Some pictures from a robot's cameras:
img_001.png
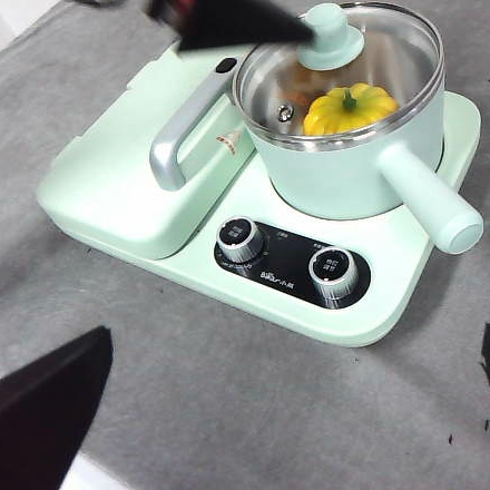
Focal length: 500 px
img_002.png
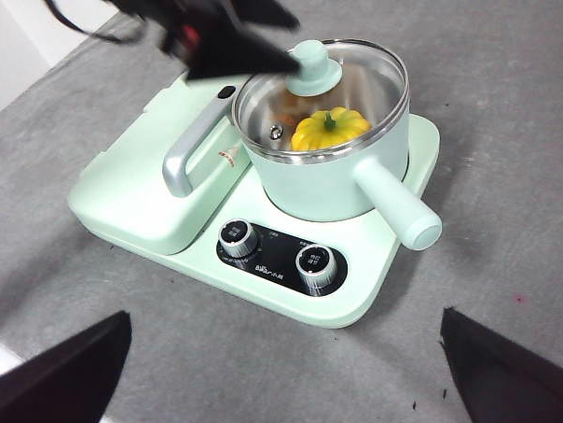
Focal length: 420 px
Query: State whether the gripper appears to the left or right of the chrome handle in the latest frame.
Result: right
